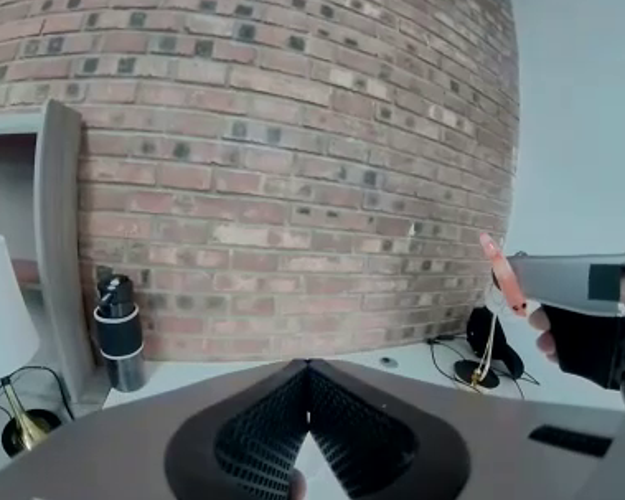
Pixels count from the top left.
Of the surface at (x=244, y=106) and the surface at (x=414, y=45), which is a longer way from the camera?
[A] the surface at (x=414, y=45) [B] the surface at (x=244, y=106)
A

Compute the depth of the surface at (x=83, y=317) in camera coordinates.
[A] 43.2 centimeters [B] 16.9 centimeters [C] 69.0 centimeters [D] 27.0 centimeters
A

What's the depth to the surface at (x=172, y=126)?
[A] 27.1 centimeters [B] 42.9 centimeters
B

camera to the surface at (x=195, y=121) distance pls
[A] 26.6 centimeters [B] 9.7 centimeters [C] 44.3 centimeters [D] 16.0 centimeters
C

